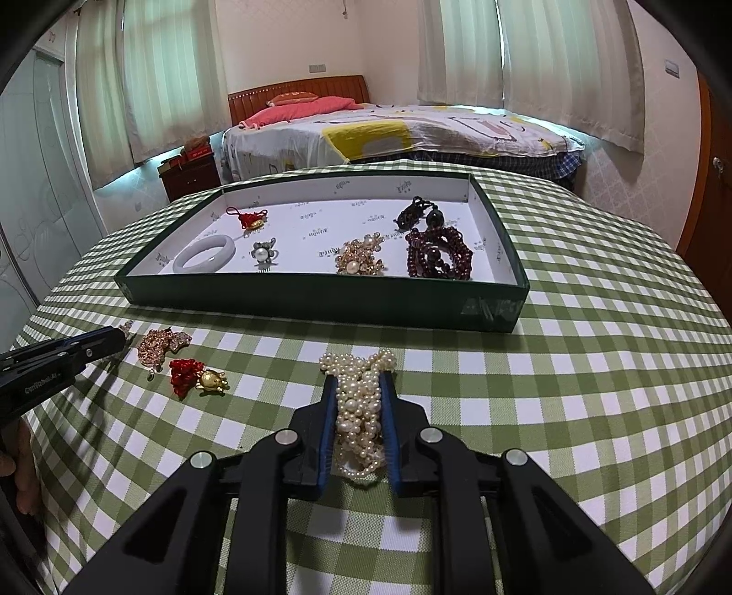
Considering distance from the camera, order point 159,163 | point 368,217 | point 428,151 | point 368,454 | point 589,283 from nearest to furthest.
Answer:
point 368,454, point 589,283, point 368,217, point 428,151, point 159,163

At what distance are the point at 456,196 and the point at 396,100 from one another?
2.511m

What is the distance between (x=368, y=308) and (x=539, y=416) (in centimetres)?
10.9

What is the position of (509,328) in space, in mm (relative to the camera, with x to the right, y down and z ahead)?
(89, 8, 145)

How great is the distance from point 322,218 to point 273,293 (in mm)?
154

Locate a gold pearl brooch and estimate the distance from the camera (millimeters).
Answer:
(359, 258), 195 millimeters

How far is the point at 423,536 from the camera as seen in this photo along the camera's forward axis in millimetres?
80

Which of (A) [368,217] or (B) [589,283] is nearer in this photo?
(B) [589,283]

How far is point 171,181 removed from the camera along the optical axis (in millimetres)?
1624

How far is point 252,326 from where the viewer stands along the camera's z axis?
0.176 metres

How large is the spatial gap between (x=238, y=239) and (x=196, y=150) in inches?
83.92

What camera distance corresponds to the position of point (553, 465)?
89 millimetres

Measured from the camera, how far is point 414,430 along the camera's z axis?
0.079 meters

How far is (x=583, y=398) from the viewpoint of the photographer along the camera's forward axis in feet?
0.356

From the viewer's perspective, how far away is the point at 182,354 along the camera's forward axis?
16.3 centimetres

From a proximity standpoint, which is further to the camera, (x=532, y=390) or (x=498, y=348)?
(x=498, y=348)

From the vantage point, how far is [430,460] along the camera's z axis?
0.068 metres

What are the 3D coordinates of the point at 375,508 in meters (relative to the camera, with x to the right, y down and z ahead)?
(0.008, 0.077, 0.092)
